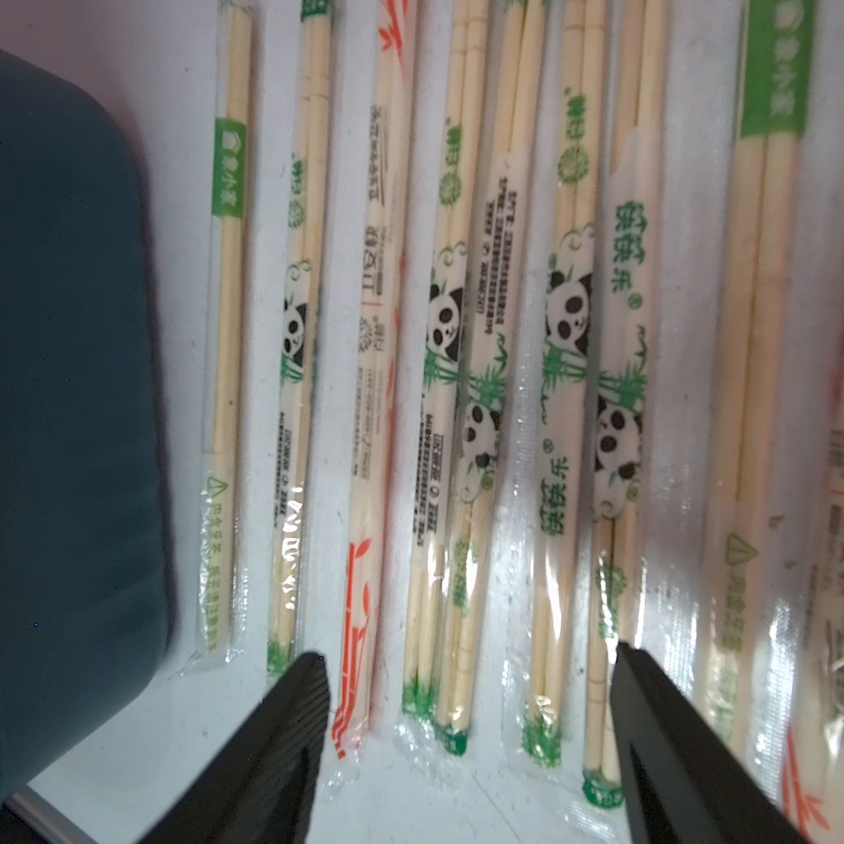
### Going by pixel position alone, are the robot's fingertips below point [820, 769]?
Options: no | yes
no

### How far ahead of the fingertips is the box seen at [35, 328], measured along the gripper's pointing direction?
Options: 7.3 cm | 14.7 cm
7.3 cm

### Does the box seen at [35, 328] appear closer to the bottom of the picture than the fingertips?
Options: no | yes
no

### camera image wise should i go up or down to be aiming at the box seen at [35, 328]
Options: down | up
up

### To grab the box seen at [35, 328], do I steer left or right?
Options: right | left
left

